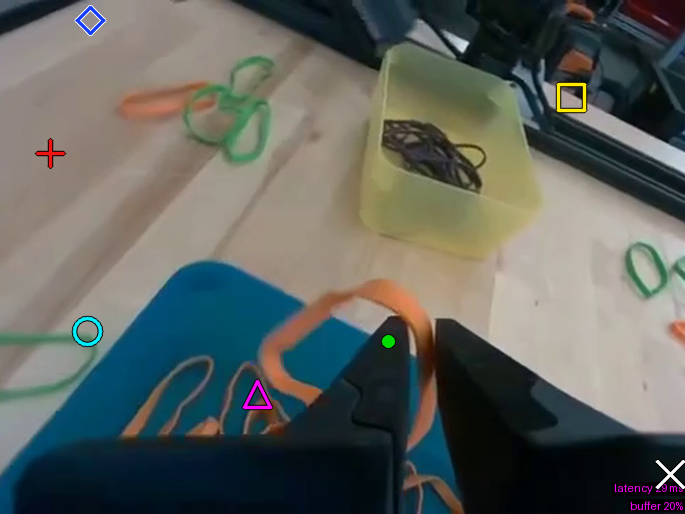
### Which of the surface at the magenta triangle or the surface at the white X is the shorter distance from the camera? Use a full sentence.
For the surface at the magenta triangle versus the surface at the white X, closer to the camera is the surface at the white X.

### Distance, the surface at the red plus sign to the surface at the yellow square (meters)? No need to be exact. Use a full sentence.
Taking depth into account, the surface at the red plus sign and the surface at the yellow square are 0.62 m apart.

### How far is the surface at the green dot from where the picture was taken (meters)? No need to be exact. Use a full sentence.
The depth of the surface at the green dot is 0.09 m.

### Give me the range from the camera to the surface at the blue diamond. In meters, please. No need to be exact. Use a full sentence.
As far as I can tell, the surface at the blue diamond is 0.41 m from the camera.

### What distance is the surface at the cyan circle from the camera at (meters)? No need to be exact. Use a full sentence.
The estimated depth of the surface at the cyan circle from the camera is 0.25 m.

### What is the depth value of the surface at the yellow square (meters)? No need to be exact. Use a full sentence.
The surface at the yellow square sits 0.63 m from the camera.

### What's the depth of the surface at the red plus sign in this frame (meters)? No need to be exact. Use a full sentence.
From the viewpoint of this photo, the surface at the red plus sign is 0.31 m away.

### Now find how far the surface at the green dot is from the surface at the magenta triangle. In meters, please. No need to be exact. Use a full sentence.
From the surface at the magenta triangle to the surface at the green dot it is 0.17 m.

